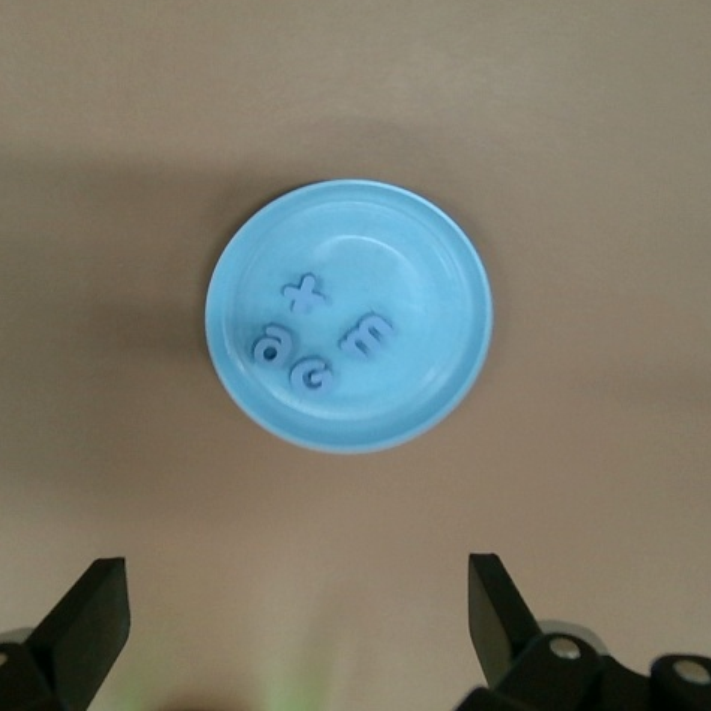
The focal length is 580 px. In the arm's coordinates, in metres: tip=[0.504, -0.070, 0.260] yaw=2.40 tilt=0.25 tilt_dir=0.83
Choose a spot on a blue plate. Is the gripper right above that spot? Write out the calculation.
Blue plate: pixel (348, 315)
Spot straight below the gripper: (315, 307)
Gap right in the picture ≈ 0.023 m
Gap up in the picture ≈ -0.006 m
Picture right, in the arm's axes = (cos(yaw), sin(yaw)) = (cos(2.40), sin(2.40)) = (-0.737, 0.675)
Picture up, in the arm's axes = (-sin(yaw), cos(yaw)) = (-0.675, -0.737)
Move = gap right * picture right + gap up * picture up = 0.023 * (-0.737, 0.675) + (-0.006) * (-0.675, -0.737) = (-0.013, 0.020) m
Goal = tip + move = (0.504, -0.070) + (-0.013, 0.020) = (0.491, -0.050) m
Distance to move = sqrt((-0.013)^2 + 0.020^2) = 0.024 m
Lined up (within 0.02 m)? 0.024 >= 0.02, so no
